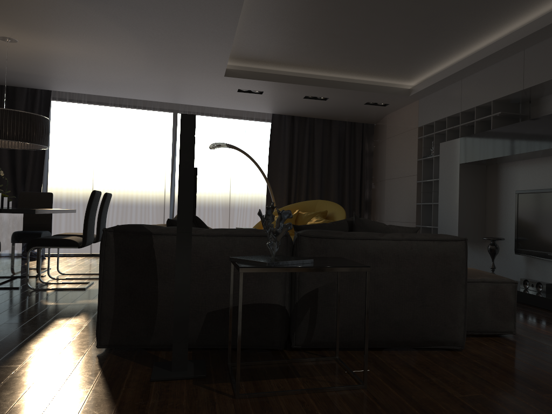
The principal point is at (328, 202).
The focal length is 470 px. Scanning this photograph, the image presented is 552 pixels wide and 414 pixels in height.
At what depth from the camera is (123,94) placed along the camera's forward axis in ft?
23.3

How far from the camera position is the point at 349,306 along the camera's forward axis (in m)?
2.71

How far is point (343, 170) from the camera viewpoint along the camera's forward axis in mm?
8914

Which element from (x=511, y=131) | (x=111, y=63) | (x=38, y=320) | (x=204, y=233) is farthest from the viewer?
(x=111, y=63)

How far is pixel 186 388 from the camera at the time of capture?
2117mm

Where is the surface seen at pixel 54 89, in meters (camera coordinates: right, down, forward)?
(-4.00, -1.65, 6.93)

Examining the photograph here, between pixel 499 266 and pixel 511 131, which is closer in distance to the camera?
pixel 511 131

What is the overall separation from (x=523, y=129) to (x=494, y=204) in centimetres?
128

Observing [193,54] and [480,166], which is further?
[480,166]

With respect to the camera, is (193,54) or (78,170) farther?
(78,170)

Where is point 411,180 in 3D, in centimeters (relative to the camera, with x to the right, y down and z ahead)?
(124, -33, 709)

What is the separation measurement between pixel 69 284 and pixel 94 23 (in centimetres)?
258

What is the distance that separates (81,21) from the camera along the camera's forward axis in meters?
4.36

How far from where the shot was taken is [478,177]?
5.90 metres

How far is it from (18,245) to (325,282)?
4.20 m

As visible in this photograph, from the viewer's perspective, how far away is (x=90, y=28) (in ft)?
14.8

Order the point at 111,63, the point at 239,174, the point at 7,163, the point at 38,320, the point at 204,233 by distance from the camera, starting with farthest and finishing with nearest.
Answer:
the point at 239,174, the point at 7,163, the point at 111,63, the point at 38,320, the point at 204,233

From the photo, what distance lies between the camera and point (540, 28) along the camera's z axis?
13.9 ft

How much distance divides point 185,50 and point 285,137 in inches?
136

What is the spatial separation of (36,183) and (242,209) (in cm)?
320

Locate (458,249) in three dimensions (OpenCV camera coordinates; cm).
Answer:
(78, 28, 284)

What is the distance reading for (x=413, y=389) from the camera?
219 cm

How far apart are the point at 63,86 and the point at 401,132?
16.4ft
